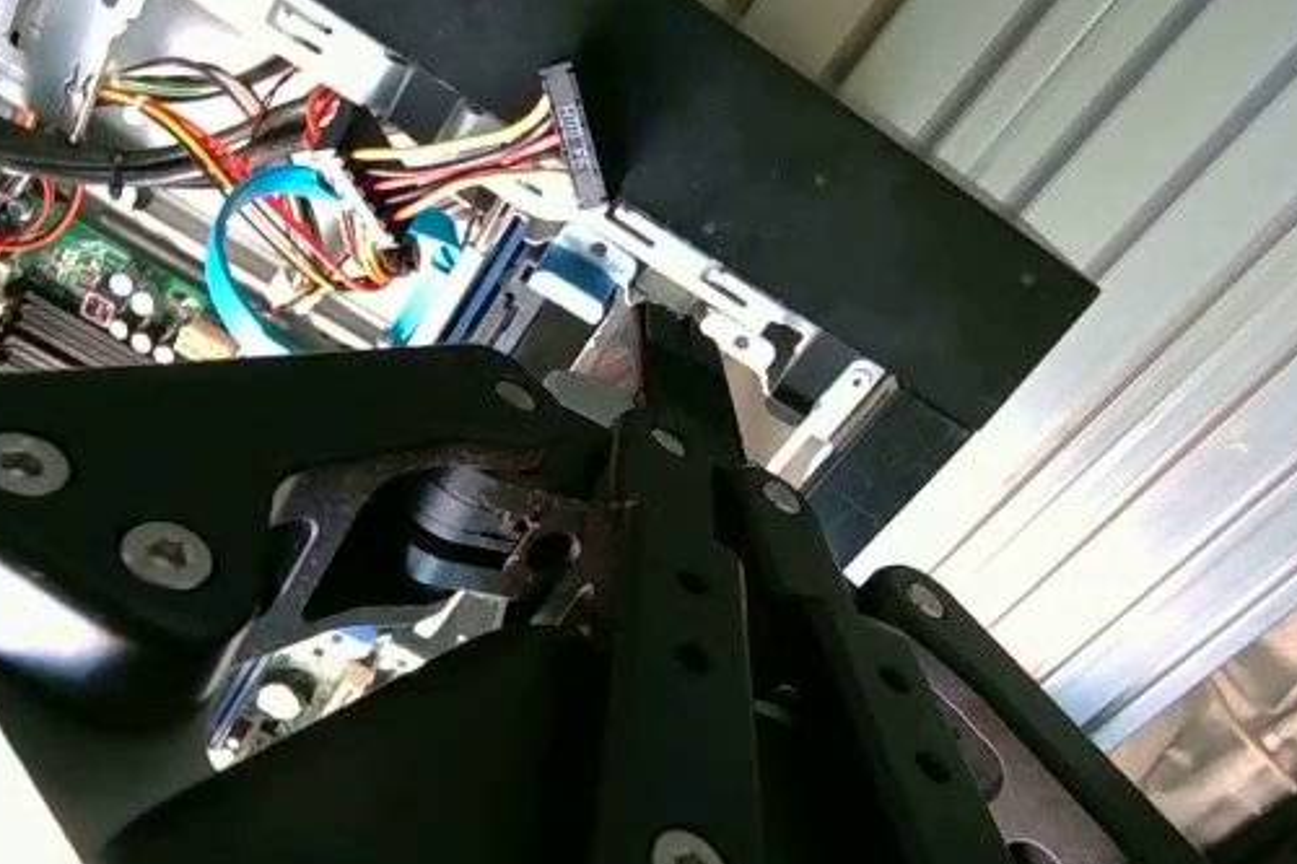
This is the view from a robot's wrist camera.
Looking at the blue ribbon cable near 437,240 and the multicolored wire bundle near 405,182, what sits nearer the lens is the multicolored wire bundle.
